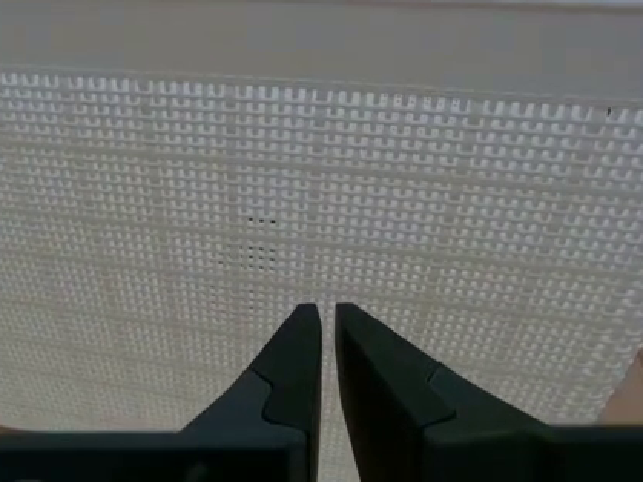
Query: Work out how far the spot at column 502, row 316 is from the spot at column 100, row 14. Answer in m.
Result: 0.154 m
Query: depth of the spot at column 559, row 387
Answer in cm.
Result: 18.0 cm
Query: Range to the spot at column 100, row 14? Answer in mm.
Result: 135 mm
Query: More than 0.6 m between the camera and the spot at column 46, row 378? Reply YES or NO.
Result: NO
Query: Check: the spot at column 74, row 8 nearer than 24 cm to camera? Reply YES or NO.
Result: YES
